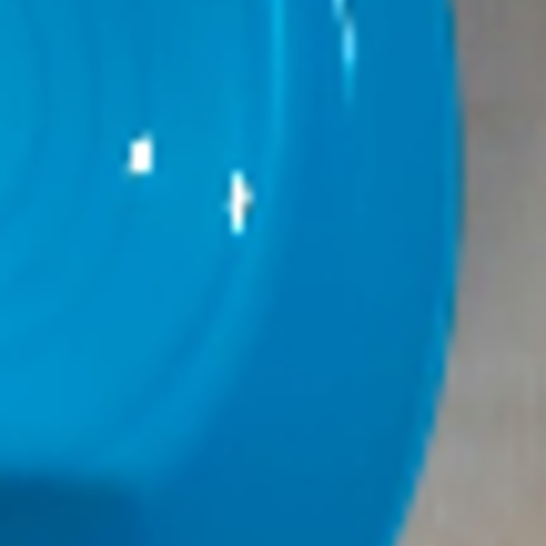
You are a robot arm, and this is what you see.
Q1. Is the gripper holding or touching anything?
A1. No gripper can be seen in this photo, so there's no sign of it holding or touching anything.

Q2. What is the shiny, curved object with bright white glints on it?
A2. A blue bowl or plate

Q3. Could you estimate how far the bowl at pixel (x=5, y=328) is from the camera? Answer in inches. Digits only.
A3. 6.7

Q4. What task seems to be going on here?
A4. Unclear from this close-up view

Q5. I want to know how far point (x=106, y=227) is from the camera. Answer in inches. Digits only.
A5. 6.6

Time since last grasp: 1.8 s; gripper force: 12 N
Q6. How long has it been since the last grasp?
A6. 1.8 seconds

